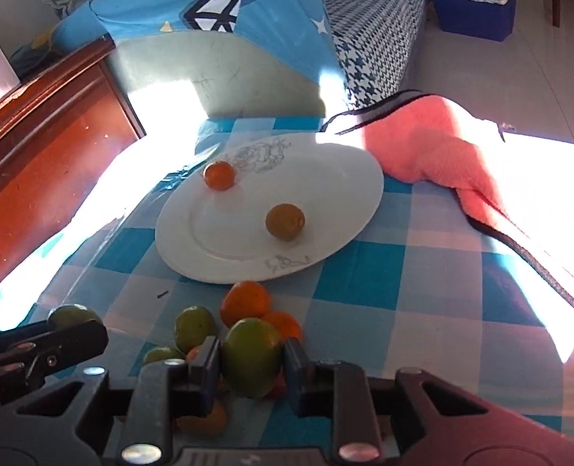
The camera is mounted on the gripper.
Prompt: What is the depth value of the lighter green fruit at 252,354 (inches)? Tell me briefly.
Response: About 5.1 inches.

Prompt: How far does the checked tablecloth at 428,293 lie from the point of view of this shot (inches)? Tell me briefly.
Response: It's 8.9 inches away.

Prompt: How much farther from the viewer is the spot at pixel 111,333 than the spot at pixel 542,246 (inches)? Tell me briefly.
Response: My estimate is 2.5 inches.

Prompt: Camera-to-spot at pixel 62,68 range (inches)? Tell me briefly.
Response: The camera is 14.7 inches from the spot at pixel 62,68.

